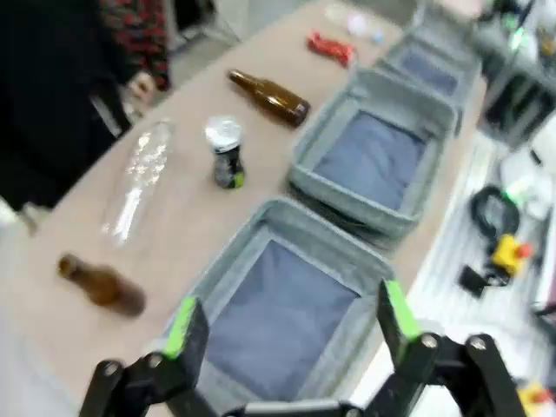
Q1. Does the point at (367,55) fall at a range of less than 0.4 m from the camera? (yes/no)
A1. no

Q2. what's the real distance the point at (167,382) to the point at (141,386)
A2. Somewhere around 0.010 m.

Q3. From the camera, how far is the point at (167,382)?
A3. Looks like 0.084 m.

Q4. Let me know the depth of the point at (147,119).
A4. I'd estimate 0.588 m.

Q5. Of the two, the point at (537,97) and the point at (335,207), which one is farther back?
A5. The point at (537,97) is more distant.

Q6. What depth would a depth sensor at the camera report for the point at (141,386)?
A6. 0.085 m, roughly.

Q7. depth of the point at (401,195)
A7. Close to 0.536 m.

